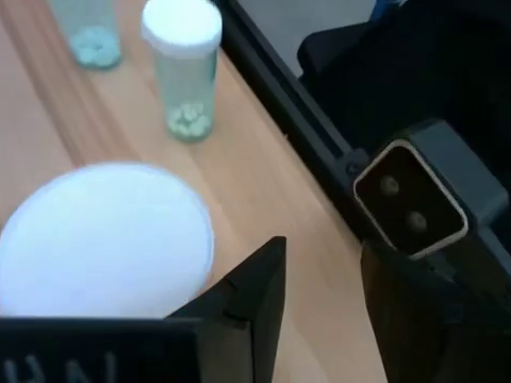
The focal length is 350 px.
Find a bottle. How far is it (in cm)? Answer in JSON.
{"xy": [85, 16], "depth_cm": 15.1}
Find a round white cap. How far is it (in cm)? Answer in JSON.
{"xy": [104, 248], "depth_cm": 7.9}
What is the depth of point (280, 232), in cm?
16.2
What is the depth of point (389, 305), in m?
0.082
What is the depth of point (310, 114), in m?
0.195
